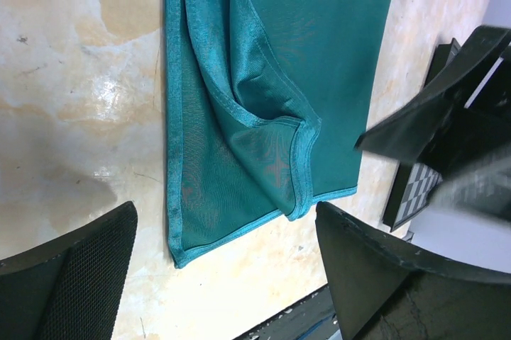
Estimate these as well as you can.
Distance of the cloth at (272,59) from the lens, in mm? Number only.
201
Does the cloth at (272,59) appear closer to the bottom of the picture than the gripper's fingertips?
no
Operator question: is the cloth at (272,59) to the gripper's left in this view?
no
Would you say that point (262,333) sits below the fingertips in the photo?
yes
